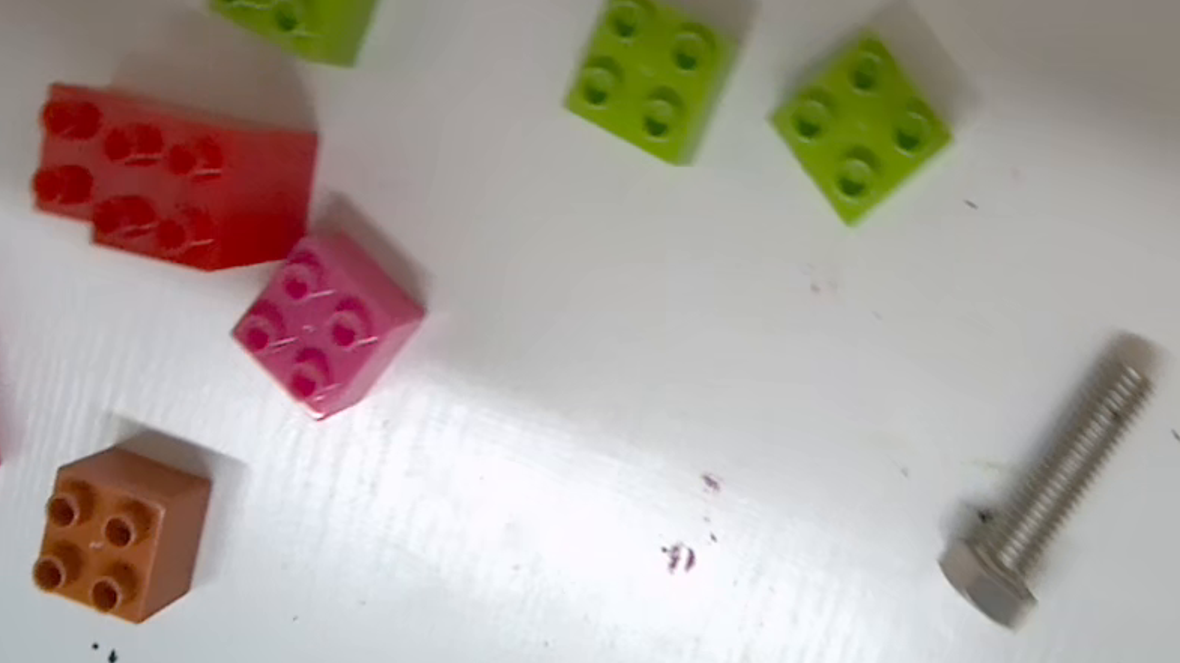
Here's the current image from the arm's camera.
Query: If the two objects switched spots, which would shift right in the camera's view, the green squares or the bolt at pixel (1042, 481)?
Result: The green squares.
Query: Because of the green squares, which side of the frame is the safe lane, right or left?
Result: Left.
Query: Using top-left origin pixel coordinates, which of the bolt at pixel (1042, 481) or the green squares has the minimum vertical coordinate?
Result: The green squares.
